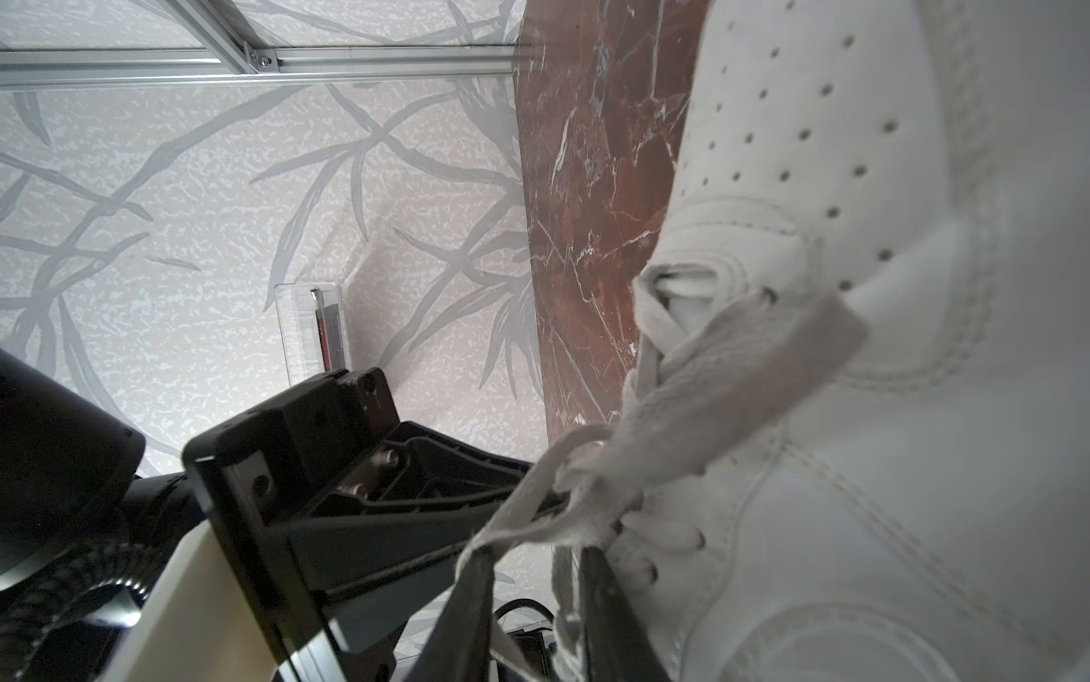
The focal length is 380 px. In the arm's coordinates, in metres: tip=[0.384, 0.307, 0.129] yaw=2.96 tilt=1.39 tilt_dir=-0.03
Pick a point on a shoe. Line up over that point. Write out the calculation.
Shoe: pixel (838, 481)
Going straight down, the gripper lands at: (919, 482)
Offset right in the picture ≈ 0.015 m (measured parallel to the ground, though from here the point appears left of the landing spot)
Offset up in the picture ≈ 0.037 m
Picture right, in the arm's axes = (cos(yaw), sin(yaw)) = (cos(2.96), sin(2.96)) = (-0.984, 0.181)
Picture up, in the arm's axes = (-sin(yaw), cos(yaw)) = (-0.181, -0.984)
Move = offset right × picture right + offset up × picture up = 0.015 × (-0.984, 0.181) + 0.037 × (-0.181, -0.984) = (-0.021, -0.034) m
Goal = tip + move = (0.384, 0.307) + (-0.021, -0.034) = (0.363, 0.273) m
Distance to move = √((-0.021)² + (-0.034)²) = 0.040 m
Lined up before moving (within 0.02 m)? 0.040 ≥ 0.02, so no
